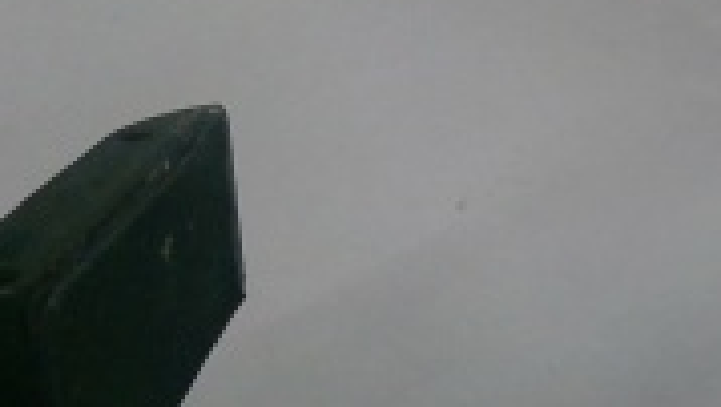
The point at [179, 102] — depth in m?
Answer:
Roughly 0.215 meters.
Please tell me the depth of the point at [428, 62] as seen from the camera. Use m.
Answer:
Roughly 0.209 meters.
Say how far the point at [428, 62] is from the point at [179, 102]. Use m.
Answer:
Roughly 0.059 meters.
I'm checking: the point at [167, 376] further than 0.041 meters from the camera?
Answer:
Yes.
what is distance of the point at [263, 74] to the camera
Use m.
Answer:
Roughly 0.216 meters.
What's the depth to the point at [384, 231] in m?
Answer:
Roughly 0.181 meters.
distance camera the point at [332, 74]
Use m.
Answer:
Roughly 0.212 meters.
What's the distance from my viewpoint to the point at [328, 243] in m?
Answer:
Roughly 0.182 meters.
